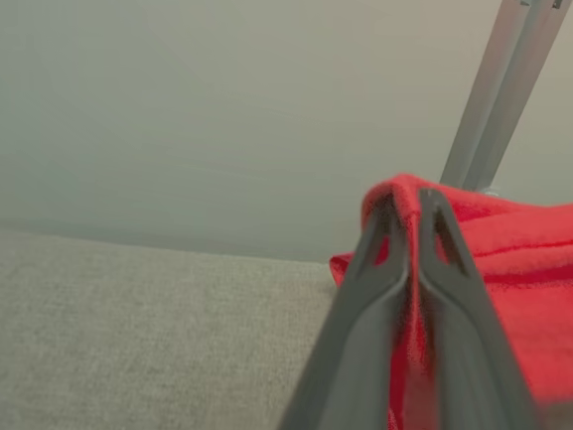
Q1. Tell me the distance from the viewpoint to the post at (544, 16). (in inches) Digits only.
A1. 17.4

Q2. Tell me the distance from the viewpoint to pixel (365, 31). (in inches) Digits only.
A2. 18.6

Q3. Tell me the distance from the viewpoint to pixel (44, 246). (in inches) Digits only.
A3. 8.9

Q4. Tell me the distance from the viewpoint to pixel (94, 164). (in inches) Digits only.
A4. 22.2

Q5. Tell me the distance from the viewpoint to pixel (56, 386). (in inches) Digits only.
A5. 6.9

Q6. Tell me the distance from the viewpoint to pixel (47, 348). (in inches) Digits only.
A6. 7.3

